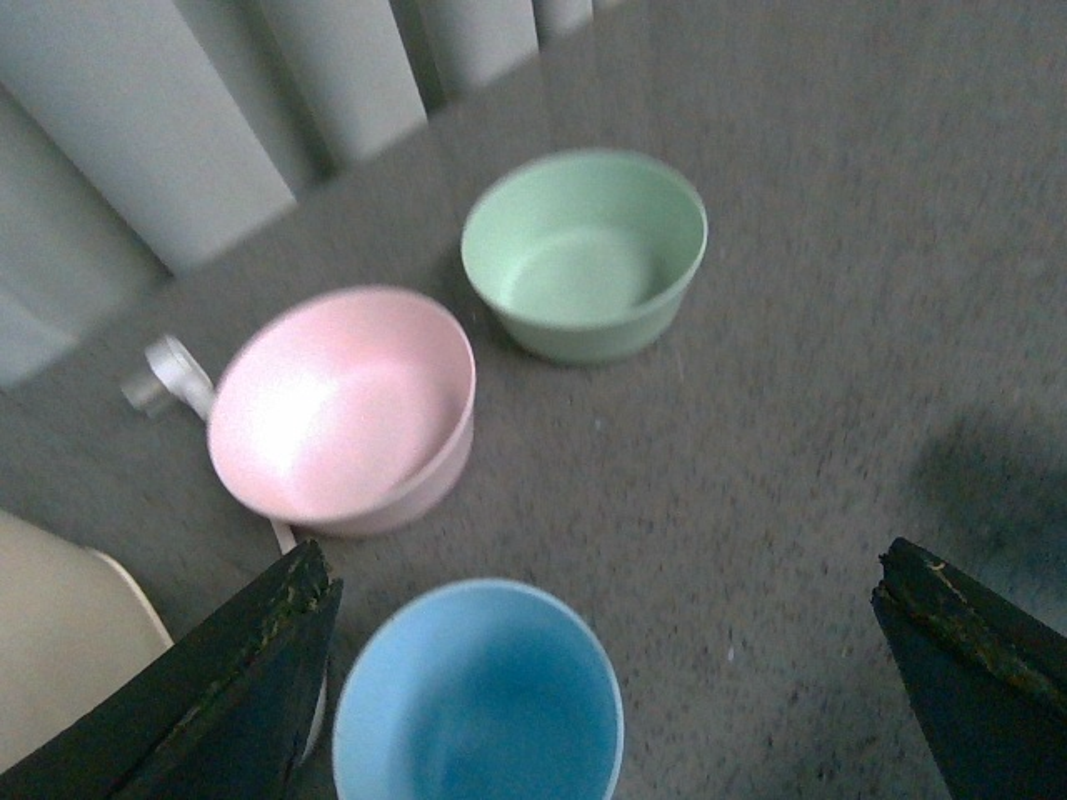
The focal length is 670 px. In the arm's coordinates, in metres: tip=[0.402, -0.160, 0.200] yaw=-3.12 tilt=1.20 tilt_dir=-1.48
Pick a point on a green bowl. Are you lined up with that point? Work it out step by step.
Green bowl: pixel (584, 245)
Where the gripper would land if it went straight down: (619, 729)
Offset right in the image ≈ -0.002 m
Offset up in the image ≈ 0.260 m
Image right, in the arm's axes = (cos(yaw), sin(yaw)) = (cos(-3.12), sin(-3.12)) = (-1.000, -0.022)
Image up, in the arm's axes = (-sin(yaw), cos(yaw)) = (0.022, -1.000)
Move = offset right × image right + offset up × image up = -0.002 × (-1.000, -0.022) + 0.260 × (0.022, -1.000) = (0.008, -0.260) m
Goal = tip + move = (0.402, -0.160) + (0.008, -0.260) = (0.410, -0.420) m
Distance to move = √(0.008² + (-0.260)²) = 0.260 m
Lined up (within 0.02 m)? 0.260 ≥ 0.02, so no
